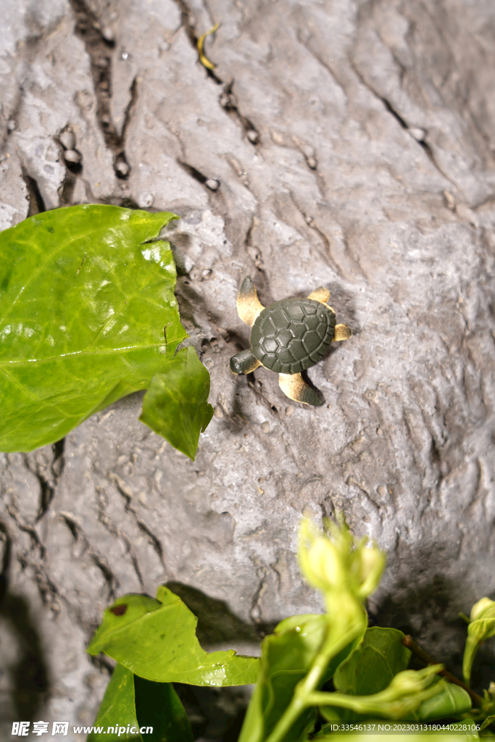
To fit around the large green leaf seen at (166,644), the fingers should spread 2.0cm.
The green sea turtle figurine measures 3.0cm across.
